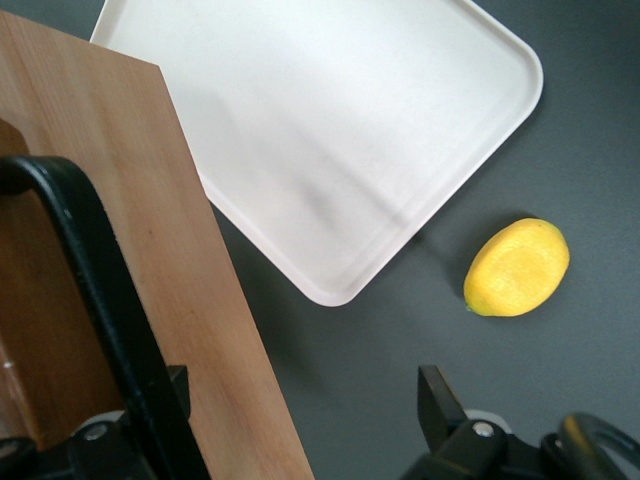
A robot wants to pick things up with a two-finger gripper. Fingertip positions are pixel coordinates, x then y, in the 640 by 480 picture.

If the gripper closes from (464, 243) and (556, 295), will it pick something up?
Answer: Yes

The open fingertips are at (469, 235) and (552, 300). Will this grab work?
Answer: Yes

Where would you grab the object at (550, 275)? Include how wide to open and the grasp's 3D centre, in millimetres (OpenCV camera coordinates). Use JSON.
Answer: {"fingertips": [[471, 235], [551, 298]], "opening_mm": 77, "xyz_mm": [146, 20, 301]}

